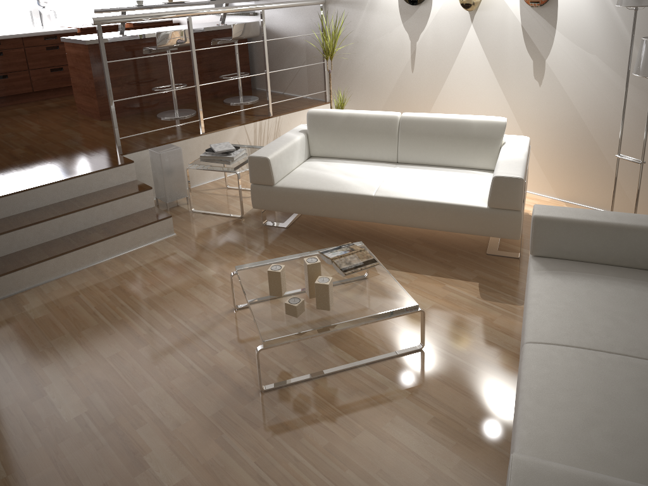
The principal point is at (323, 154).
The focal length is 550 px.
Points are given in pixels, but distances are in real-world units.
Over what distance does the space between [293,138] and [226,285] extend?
4.11ft

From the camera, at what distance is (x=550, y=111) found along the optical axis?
13.4 ft

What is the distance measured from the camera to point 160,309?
3.05 m

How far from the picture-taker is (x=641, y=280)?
2.38m

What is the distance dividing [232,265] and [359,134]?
132 centimetres

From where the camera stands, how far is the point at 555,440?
1596mm

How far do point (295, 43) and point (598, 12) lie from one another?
10.4ft

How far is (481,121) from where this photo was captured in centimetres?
377

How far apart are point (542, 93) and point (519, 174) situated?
123 centimetres

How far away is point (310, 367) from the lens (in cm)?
254

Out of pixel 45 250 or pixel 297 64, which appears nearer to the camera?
pixel 45 250

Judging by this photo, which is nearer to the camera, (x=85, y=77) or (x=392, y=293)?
(x=392, y=293)

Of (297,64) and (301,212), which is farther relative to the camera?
(297,64)

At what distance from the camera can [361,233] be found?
3.83 metres

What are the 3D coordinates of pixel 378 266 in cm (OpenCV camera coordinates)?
(28, 58, 289)

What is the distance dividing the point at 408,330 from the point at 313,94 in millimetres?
3604

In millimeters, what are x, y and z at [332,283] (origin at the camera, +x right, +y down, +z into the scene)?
(39, 591, 2543)

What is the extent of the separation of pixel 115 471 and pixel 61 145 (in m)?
3.25

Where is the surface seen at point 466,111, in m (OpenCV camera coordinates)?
(1.19, -0.36, 4.63)

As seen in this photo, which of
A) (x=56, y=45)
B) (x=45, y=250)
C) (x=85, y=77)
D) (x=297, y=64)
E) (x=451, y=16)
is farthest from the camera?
(x=56, y=45)

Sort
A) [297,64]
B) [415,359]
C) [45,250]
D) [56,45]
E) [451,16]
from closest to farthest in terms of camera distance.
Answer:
[415,359] < [45,250] < [451,16] < [297,64] < [56,45]

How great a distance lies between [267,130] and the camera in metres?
5.32

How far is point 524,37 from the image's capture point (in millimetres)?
4107
